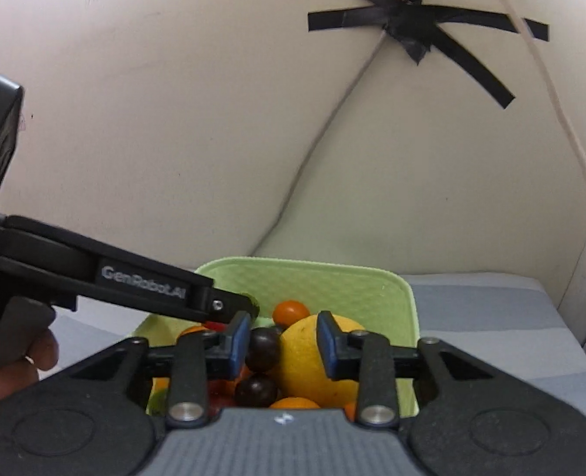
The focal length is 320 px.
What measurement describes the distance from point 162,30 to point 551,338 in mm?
470

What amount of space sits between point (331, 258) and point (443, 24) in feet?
0.856

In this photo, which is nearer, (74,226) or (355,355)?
(355,355)

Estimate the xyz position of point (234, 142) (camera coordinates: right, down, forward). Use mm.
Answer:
(-56, -92, 300)

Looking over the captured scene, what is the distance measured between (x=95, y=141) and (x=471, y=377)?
404 millimetres

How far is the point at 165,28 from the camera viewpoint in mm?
251

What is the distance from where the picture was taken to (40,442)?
3.5 centimetres

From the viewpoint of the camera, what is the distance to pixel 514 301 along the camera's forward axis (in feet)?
0.876

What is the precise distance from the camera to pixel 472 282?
0.987ft

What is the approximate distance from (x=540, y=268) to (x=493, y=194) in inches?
4.95

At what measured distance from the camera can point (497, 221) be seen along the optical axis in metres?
0.290

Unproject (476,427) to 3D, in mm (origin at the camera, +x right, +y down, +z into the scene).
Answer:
(35, 36, 47)

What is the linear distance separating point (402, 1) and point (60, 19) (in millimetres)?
382

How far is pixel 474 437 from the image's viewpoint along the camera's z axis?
44mm

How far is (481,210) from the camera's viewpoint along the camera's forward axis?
288 mm

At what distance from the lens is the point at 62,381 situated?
54 mm

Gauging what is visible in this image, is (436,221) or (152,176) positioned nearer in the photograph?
(436,221)

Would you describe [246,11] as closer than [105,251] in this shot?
No

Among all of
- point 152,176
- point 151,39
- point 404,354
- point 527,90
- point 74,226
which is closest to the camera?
point 404,354

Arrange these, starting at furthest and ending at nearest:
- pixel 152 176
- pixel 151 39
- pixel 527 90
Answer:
pixel 152 176, pixel 151 39, pixel 527 90

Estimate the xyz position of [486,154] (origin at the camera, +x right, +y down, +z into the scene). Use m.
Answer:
(0.185, -0.080, 0.262)

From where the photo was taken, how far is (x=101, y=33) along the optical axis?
255mm

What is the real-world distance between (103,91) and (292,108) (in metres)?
0.216
